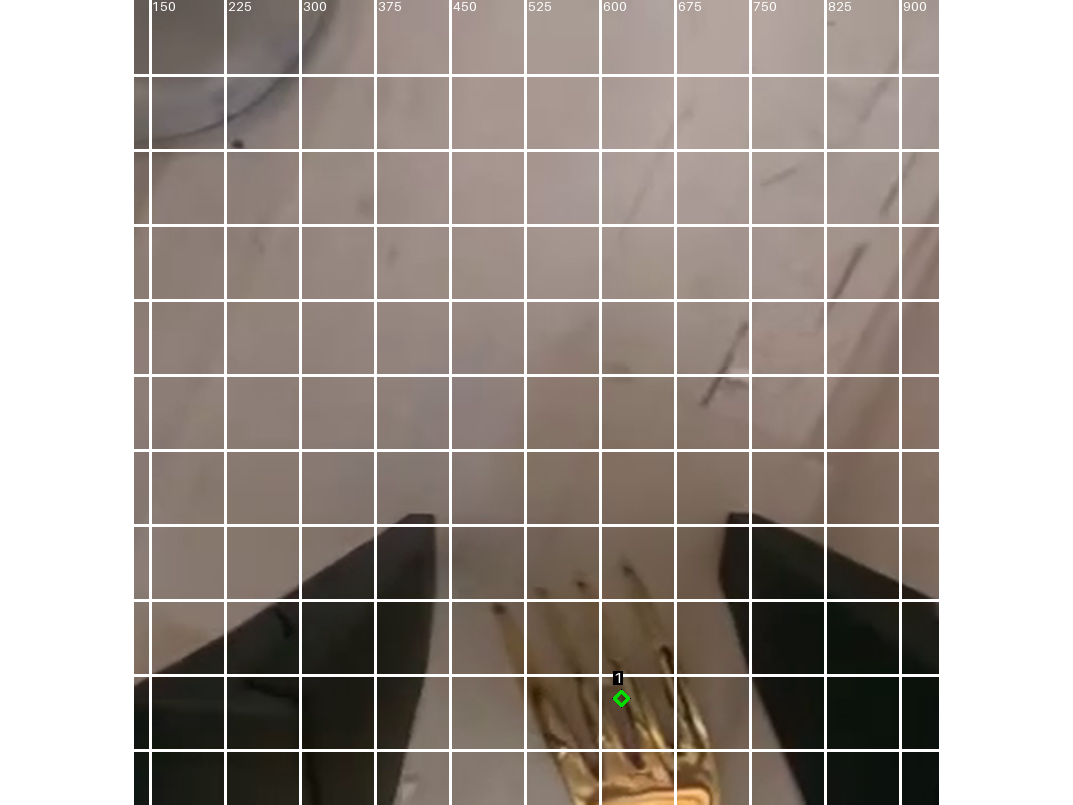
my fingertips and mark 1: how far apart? 0.021 metres
